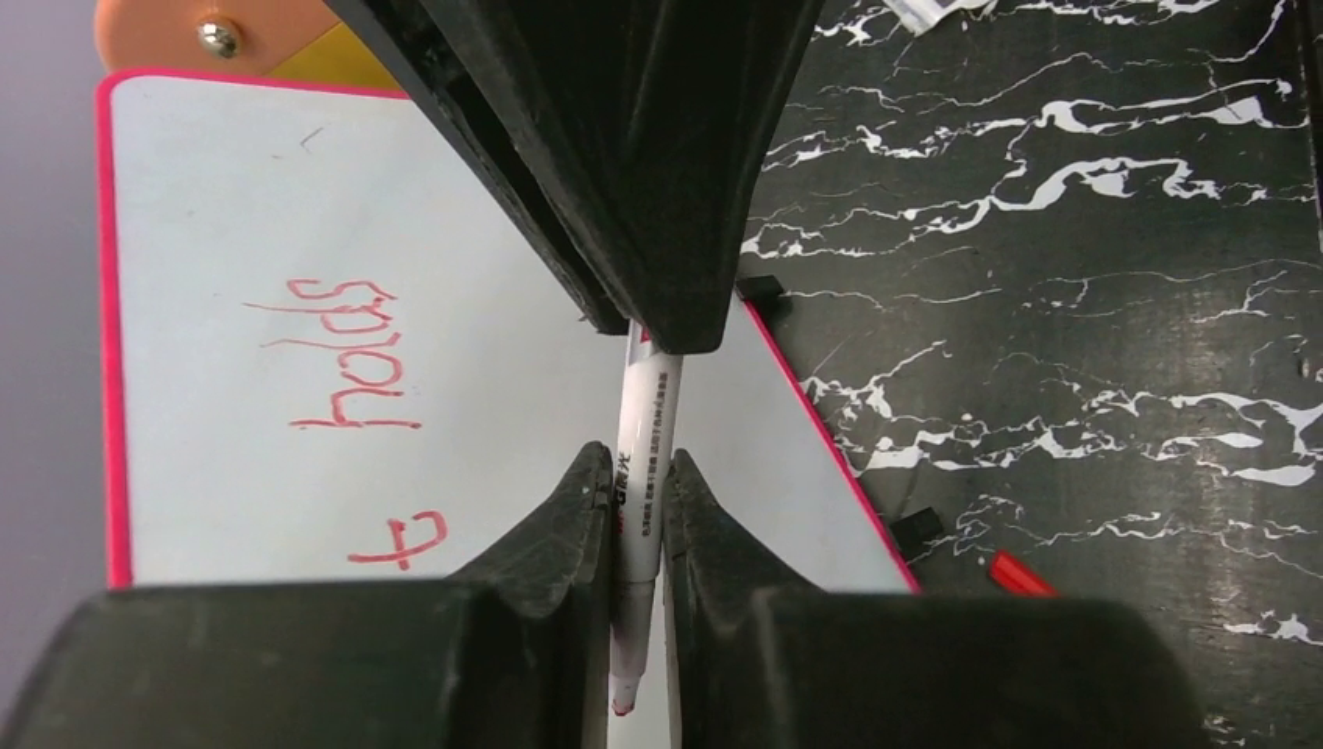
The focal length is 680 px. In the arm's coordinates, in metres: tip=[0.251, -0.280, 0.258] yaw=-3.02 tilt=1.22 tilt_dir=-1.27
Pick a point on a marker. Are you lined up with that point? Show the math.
Marker: at (649, 390)
Spot straight below the gripper: (817, 528)
Error right in the picture ≈ 0.017 m, ignoring height (the point only appears left of the landing spot because of the viewpoint)
Error up in the picture ≈ 0.007 m
Picture right, in the arm's axes = (cos(yaw), sin(yaw)) = (cos(-3.02), sin(-3.02)) = (-0.993, -0.121)
Picture up, in the arm's axes = (-sin(yaw), cos(yaw)) = (0.121, -0.993)
Move = error right · picture right + error up · picture up = 0.017 · (-0.993, -0.121) + 0.007 · (0.121, -0.993) = (-0.016, -0.009) m
New position = tip + move = (0.251, -0.280) + (-0.016, -0.009) = (0.235, -0.289) m
Length of the move = √((-0.016)² + (-0.009)²) = 0.018 m
Lined up (within 0.02 m)? 0.018 < 0.02, so yes
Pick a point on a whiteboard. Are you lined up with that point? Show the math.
Whiteboard: at (365, 375)
Spot straight below the gripper: (817, 528)
Error right in the picture ≈ -0.149 m
Error up in the picture ≈ 0.056 m
Picture right, in the arm's axes = (cos(yaw), sin(yaw)) = (cos(-3.02), sin(-3.02)) = (-0.993, -0.121)
Picture up, in the arm's axes = (-sin(yaw), cos(yaw)) = (0.121, -0.993)
Move = error right · picture right + error up · picture up = -0.149 · (-0.993, -0.121) + 0.056 · (0.121, -0.993) = (0.155, -0.038) m
New position = tip + move = (0.251, -0.280) + (0.155, -0.038) = (0.406, -0.318) m
Length of the move = √(0.155² + (-0.038)²) = 0.160 m
Lined up (within 0.02 m)? 0.160 ≥ 0.02, so no
